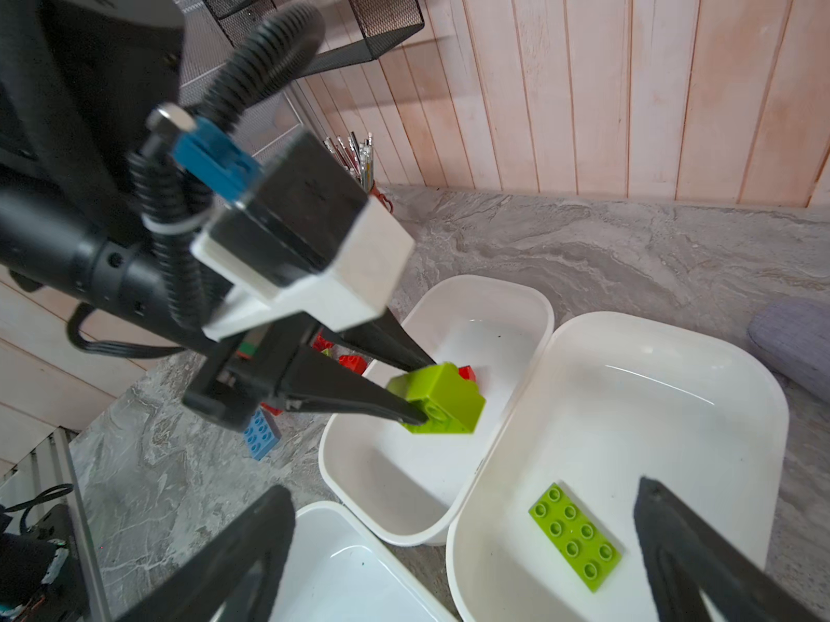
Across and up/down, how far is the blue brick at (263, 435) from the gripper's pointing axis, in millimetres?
left: 240 mm, down: 245 mm
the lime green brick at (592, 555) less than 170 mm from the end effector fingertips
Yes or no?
no
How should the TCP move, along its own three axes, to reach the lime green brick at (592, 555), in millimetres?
right: 98 mm, down: 180 mm, forward: 86 mm
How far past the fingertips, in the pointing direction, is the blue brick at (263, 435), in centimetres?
about 25.9 cm
